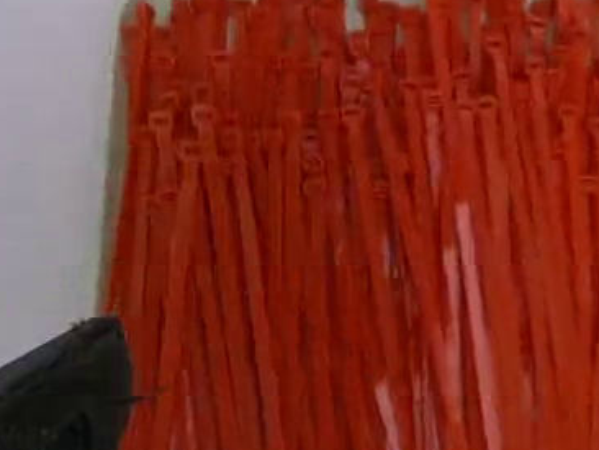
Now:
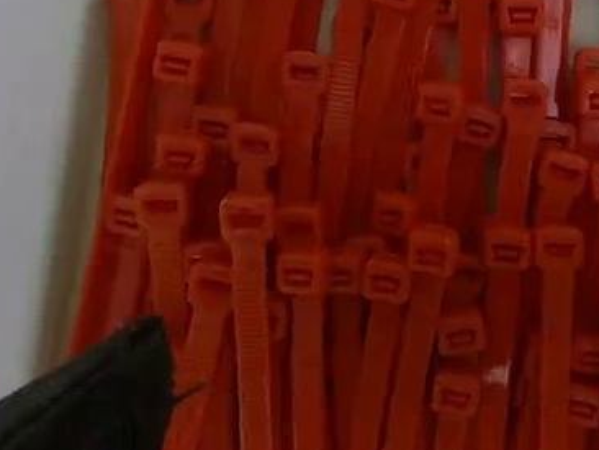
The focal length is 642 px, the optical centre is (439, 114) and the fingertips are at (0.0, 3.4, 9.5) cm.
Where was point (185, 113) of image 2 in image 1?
[166, 82]
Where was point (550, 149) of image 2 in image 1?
[343, 75]
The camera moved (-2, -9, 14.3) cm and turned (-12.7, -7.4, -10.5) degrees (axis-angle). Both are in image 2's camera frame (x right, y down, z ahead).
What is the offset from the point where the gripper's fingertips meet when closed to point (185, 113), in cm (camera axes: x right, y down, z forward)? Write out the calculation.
Match in image 1: (166, 82)
Lens distortion: small
With the camera's turn undone = (166, 82) rotated by (12.7, 7.4, 10.5) degrees = (273, -102)
Parallax in y = -102 - 113 = -215 px
Pixels from centre = -102 - 114 = -216 px
Depth = (focal length * move down - pixels from centre * move ahead) / parallax = (642 * (-9) - (-216) * 14.3) / (-215) = (-5778 - (-3088.8)) / (-215) = -2689.2 / (-215) = 12.5 cm
Right of the camera = (x - centre x) * depth / focal length = (185 - 439) * 12.5 / 642 = -4.9 cm
Down from the camera = (y - centre y) * depth / focal length = (113 - 114) * 12.5 / 642 = 0.0 cm
Offset = (right, down, depth) - fingertips = (-4.9, 0.0, 12.5) - (0.0, 3.4, 9.5) = (-4.9, -3.4, 3.0) cm
Is that point where the fingertips would close? no
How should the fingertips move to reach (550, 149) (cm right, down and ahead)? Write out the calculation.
Match in image 1: (343, 75)
Lens distortion: small
With the camera's turn undone = (343, 75) rotated by (12.7, 7.4, 10.5) degrees = (447, -80)
Parallax in y = -80 - 149 = -229 px
Pixels from centre = -80 - 114 = -194 px
Depth = (focal length * move down - pixels from centre * move ahead) / parallax = (642 * (-9) - (-194) * 14.3) / (-229) = (-5778 - (-2774.2)) / (-229) = -3003.8 / (-229) = 13.1 cm
Right of the camera = (x - centre x) * depth / focal length = (550 - 439) * 13.1 / 642 = 2.3 cm
Down from the camera = (y - centre y) * depth / focal length = (149 - 114) * 13.1 / 642 = 0.7 cm
Offset = (right, down, depth) - fingertips = (2.3, 0.7, 13.1) - (0.0, 3.4, 9.5) = (2.3, -2.7, 3.6) cm
Is that point where the fingertips would close? no
